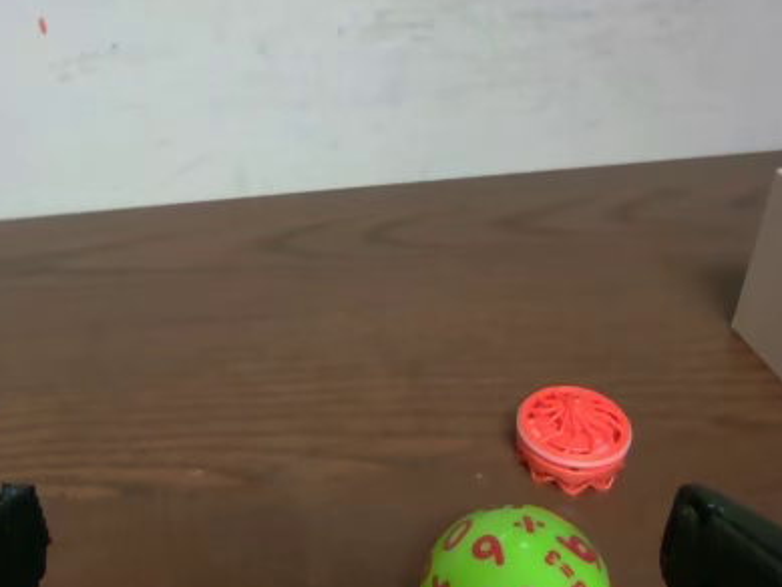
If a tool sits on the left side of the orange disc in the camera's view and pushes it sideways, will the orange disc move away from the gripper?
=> yes
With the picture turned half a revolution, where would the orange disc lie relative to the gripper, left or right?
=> left
